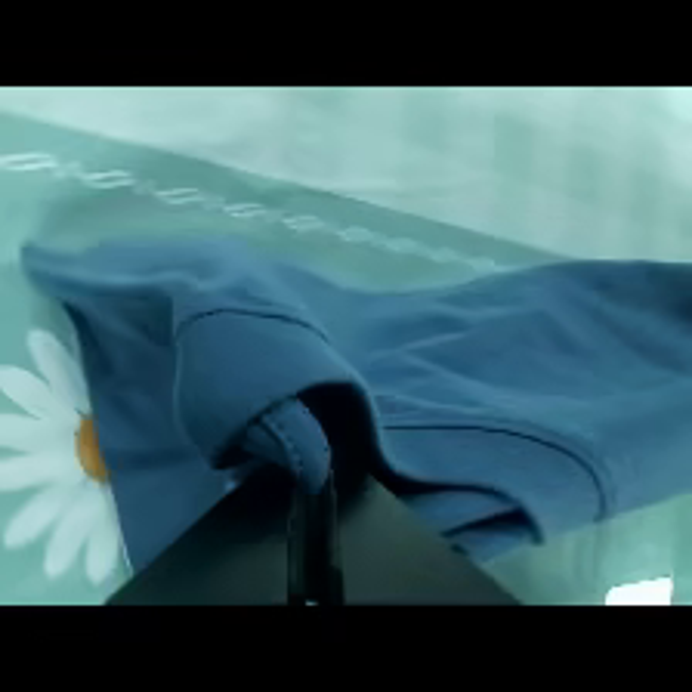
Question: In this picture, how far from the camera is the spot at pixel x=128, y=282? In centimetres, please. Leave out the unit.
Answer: 30.7

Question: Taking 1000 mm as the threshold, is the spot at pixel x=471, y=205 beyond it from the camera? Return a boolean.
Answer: false

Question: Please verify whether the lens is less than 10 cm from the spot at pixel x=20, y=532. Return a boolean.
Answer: false

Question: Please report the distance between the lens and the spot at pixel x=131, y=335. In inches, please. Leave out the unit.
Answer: 12.6

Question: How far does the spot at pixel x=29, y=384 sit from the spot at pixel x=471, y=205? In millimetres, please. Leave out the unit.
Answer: 290

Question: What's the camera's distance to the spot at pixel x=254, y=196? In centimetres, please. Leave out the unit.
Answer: 37.9

